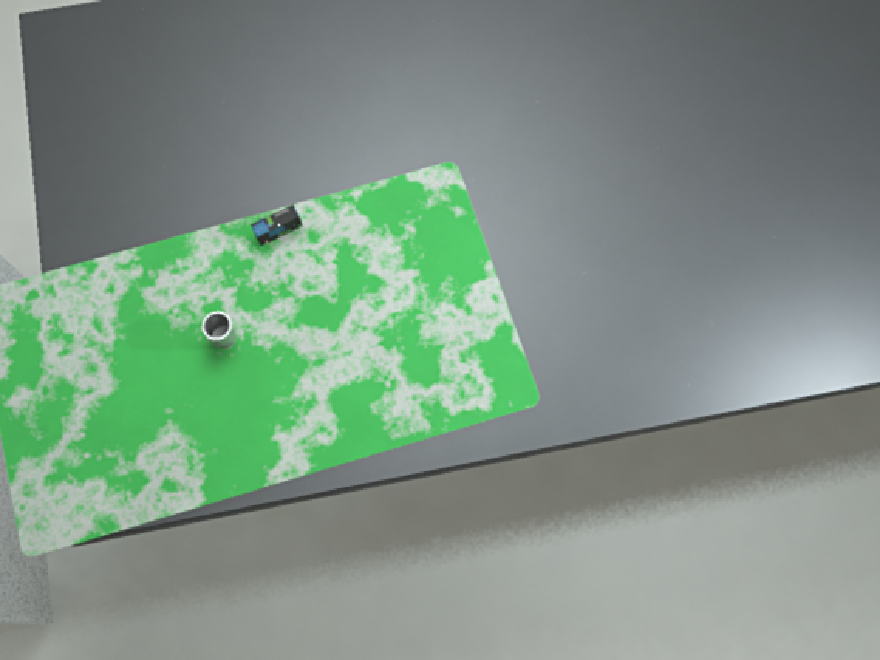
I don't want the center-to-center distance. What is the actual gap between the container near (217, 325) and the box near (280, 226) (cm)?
10.2
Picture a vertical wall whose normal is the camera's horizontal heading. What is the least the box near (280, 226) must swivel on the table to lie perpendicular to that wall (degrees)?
58
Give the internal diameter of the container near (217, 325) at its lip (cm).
2.9
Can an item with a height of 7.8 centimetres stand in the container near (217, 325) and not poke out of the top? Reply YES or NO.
NO
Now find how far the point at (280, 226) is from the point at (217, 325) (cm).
13.6
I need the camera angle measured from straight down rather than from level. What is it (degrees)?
19
